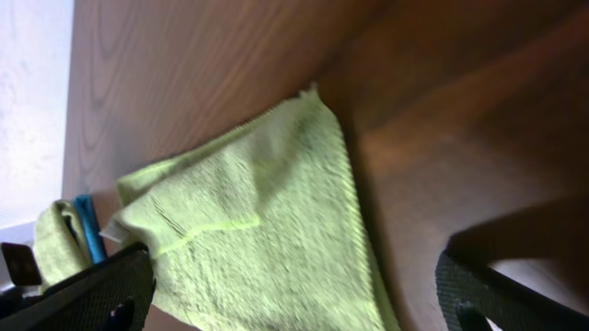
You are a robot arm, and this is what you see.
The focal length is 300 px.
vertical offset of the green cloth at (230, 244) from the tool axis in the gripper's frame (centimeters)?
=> down by 4.4 cm
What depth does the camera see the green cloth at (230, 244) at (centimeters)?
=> around 17.5 cm
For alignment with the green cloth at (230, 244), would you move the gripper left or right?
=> left
